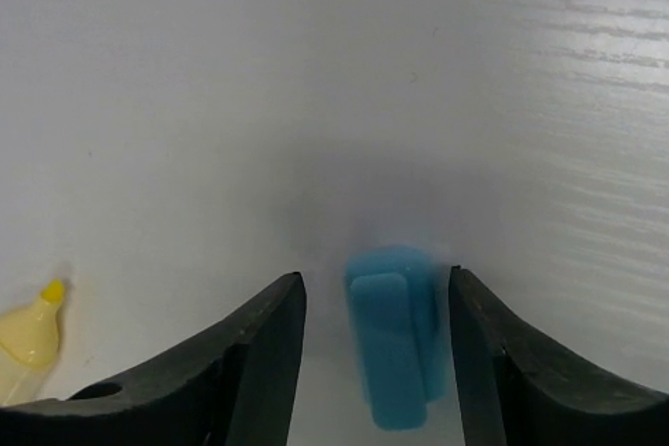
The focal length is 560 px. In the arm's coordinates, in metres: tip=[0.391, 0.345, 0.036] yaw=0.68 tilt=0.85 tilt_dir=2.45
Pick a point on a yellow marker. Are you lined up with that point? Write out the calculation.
Yellow marker: pixel (19, 351)
Where the gripper would land if lowered vertically: (376, 284)
Offset right in the image: about -0.114 m
Offset up in the image: about -0.023 m
Image right, in the arm's axes = (cos(yaw), sin(yaw)) = (cos(0.68), sin(0.68)) = (0.778, 0.629)
Image up, in the arm's axes = (-sin(yaw), cos(yaw)) = (-0.629, 0.778)
Move = offset right * image right + offset up * image up = -0.114 * (0.778, 0.629) + (-0.023) * (-0.629, 0.778) = (-0.074, -0.090) m
Target = tip + move = (0.391, 0.345) + (-0.074, -0.090) = (0.317, 0.255) m
Length of the move = sqrt((-0.074)^2 + (-0.090)^2) = 0.117 m
Lined up (within 0.02 m)? 0.117 >= 0.02, so no
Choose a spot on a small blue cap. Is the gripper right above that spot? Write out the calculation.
Small blue cap: pixel (393, 337)
Where the gripper would land if lowered vertically: (376, 284)
Offset right in the image: about 0.005 m
Offset up in the image: about -0.013 m
Image right, in the arm's axes = (cos(yaw), sin(yaw)) = (cos(0.68), sin(0.68)) = (0.778, 0.629)
Image up, in the arm's axes = (-sin(yaw), cos(yaw)) = (-0.629, 0.778)
Move = offset right * image right + offset up * image up = 0.005 * (0.778, 0.629) + (-0.013) * (-0.629, 0.778) = (0.012, -0.007) m
Target = tip + move = (0.391, 0.345) + (0.012, -0.007) = (0.403, 0.338) m
Length of the move = sqrt(0.012^2 + (-0.007)^2) = 0.014 m
Lined up (within 0.02 m)? 0.014 < 0.02, so yes
